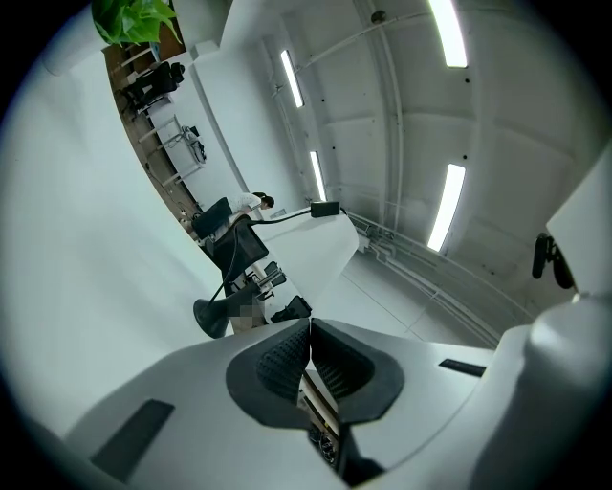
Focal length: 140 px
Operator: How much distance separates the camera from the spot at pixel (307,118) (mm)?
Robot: 2795
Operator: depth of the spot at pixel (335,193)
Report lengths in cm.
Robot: 375.4
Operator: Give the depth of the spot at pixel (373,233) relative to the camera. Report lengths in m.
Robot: 3.172
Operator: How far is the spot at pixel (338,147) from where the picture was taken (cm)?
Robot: 292.3
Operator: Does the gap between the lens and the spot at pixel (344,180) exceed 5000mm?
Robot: No.
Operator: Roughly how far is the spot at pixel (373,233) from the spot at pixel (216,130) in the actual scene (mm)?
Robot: 4562
